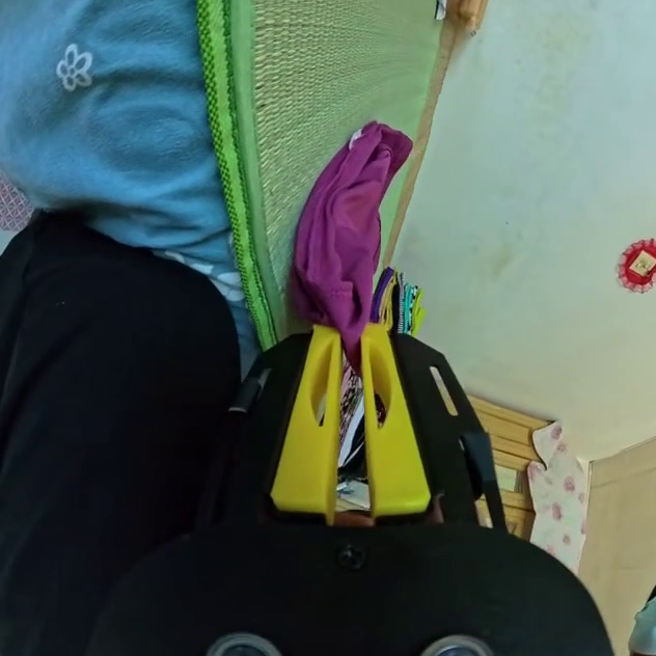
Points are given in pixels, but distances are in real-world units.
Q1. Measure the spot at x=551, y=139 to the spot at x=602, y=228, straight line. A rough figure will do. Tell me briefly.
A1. Roughly 474 mm.

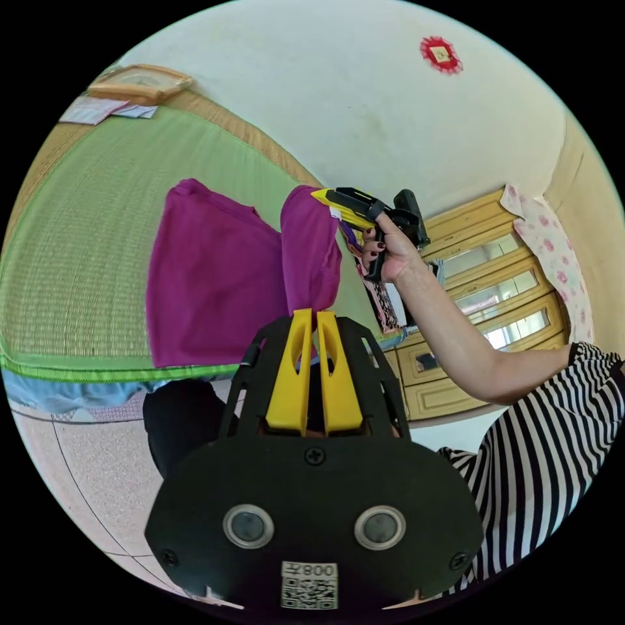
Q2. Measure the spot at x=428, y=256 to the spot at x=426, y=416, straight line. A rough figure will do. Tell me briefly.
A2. Roughly 1675 mm.

